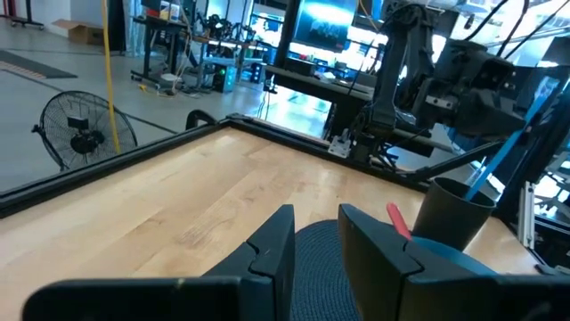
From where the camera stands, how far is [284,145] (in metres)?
0.797

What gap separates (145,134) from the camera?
2700 mm

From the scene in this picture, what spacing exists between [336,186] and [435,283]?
58.5 cm

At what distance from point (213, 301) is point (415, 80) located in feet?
1.973

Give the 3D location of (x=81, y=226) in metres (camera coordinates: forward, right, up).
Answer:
(0.339, -0.244, -0.075)

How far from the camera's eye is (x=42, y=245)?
0.300 metres

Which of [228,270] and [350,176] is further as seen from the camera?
[350,176]

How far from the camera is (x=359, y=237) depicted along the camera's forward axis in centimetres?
8.3

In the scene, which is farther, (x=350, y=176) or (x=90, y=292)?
(x=350, y=176)

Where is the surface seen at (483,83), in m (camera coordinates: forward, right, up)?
(0.418, 0.287, 0.117)

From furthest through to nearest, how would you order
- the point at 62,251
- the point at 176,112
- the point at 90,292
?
1. the point at 176,112
2. the point at 62,251
3. the point at 90,292

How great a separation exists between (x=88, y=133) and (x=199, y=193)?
155.7 centimetres

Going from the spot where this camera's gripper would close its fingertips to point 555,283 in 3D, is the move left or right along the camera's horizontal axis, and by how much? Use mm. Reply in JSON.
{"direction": "right", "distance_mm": 23}

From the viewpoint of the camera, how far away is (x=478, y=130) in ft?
1.281

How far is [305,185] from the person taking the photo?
1.958 ft

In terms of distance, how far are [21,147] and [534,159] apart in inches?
109.92

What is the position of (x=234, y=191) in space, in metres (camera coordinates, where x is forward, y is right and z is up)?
(0.503, -0.092, -0.048)

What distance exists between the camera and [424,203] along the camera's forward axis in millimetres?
386

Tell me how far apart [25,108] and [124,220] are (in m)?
3.157

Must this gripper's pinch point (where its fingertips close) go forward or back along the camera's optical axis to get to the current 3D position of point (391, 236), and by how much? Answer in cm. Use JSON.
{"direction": "back", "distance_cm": 3.2}

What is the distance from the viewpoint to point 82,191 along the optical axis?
0.398m

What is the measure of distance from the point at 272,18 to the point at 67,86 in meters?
2.941

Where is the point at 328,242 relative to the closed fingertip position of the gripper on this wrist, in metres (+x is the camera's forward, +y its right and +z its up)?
(0.320, 0.051, -0.098)

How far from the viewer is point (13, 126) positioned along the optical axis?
2258 mm

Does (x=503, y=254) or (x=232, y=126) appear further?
(x=232, y=126)

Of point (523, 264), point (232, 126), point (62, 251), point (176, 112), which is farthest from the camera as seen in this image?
point (176, 112)

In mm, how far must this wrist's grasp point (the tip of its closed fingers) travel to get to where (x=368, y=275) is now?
36
